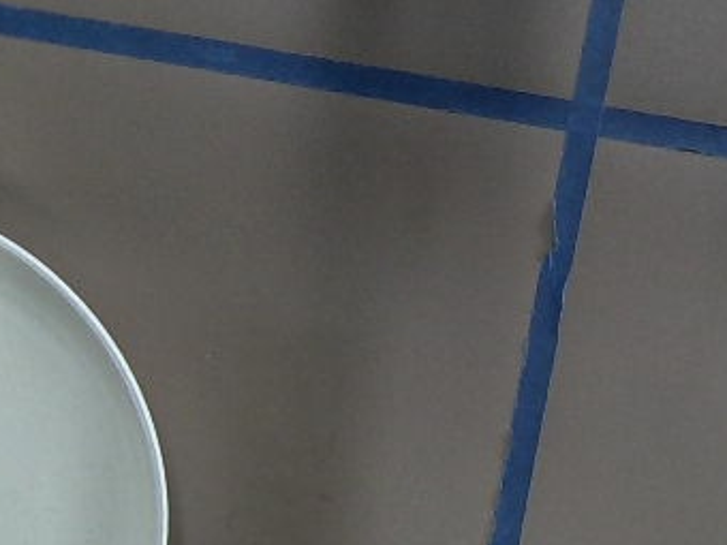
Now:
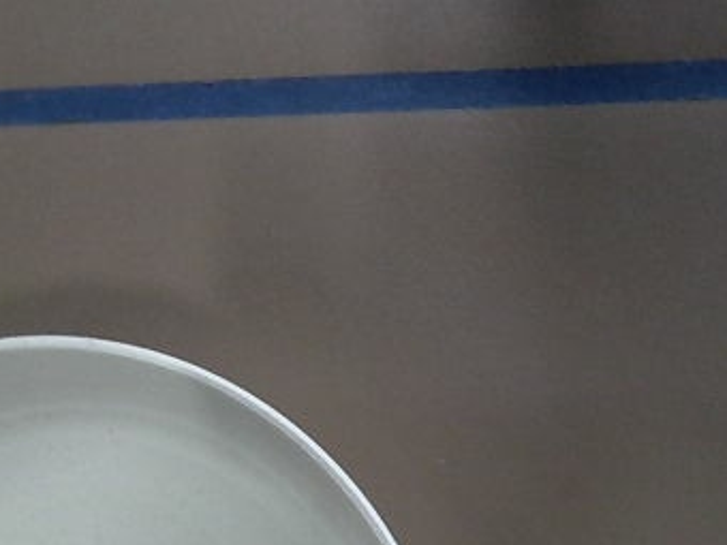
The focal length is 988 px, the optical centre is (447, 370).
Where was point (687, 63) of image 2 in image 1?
[452, 81]
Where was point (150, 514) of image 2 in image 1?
out of view
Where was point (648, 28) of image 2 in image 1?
[428, 47]
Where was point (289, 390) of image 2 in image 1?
[99, 277]
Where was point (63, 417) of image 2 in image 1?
out of view
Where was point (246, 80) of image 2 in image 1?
[104, 20]
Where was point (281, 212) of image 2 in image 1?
[114, 133]
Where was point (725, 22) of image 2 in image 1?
[487, 55]
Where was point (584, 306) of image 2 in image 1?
[340, 256]
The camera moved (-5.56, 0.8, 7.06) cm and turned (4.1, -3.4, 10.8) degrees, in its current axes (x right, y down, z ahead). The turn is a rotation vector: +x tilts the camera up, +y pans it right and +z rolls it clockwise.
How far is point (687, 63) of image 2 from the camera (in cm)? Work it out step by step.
Match in image 1: (452, 81)
Lens distortion: small
Without the rotation = (452, 81) rotated by (-4.1, 3.4, -10.8) degrees = (463, 154)
Parallax in x = 463 - 687 = -224 px
Pixels from centre = 463 - 447 = 16 px
Depth = (focal length * move right - pixels from centre * move ahead) / parallax = (988 * (-5.56) - 16 * 7.06) / (-224) = (-5493.28 - 112.96) / (-224) = -5606.24 / (-224) = 25.0 cm
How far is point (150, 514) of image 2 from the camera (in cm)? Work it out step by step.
Match in image 1: out of view, so can't triangulate
Estimated depth ~ 26.4 cm
